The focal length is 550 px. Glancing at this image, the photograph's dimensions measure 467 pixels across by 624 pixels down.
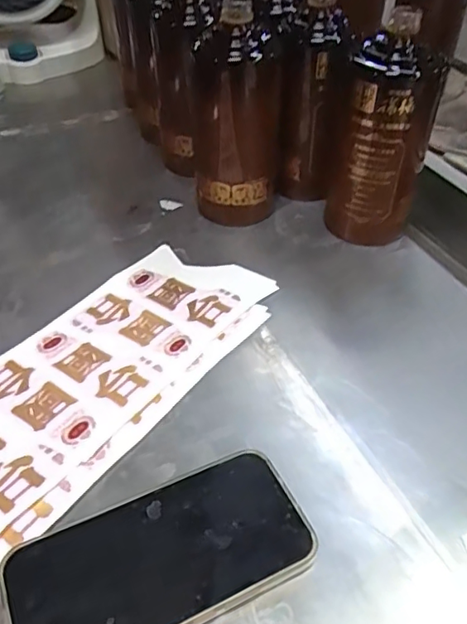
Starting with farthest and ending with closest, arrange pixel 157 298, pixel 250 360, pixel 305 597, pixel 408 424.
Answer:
pixel 157 298 > pixel 250 360 > pixel 408 424 > pixel 305 597

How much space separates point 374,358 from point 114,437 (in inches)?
7.87

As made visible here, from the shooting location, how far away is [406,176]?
1.569 feet

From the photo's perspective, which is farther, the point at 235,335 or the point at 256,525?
the point at 235,335

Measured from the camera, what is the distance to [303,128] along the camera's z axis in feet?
1.734

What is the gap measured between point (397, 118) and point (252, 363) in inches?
8.86

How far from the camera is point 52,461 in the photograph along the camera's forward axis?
0.341m

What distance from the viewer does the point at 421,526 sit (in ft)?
1.058

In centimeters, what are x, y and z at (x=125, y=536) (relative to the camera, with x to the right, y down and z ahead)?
(-5.9, 12.2, 30.2)

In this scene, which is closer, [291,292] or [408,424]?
[408,424]

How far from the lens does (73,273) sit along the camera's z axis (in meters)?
0.484

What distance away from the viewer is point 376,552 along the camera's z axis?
1.024 ft

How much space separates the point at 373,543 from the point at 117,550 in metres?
0.142

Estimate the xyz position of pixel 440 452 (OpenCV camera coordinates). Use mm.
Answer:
(132, 90, 358)

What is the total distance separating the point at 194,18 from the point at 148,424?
1.293 ft

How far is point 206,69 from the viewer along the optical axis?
48.6 centimetres

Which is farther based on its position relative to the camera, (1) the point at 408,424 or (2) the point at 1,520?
(1) the point at 408,424

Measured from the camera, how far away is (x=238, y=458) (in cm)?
34.0

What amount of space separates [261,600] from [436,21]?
2.027 ft

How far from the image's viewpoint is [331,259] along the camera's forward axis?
512 mm

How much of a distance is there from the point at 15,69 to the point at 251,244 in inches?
18.28

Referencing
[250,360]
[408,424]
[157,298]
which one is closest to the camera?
[408,424]

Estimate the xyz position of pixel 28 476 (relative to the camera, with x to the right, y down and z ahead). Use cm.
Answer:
(-12.3, 9.9, 33.3)
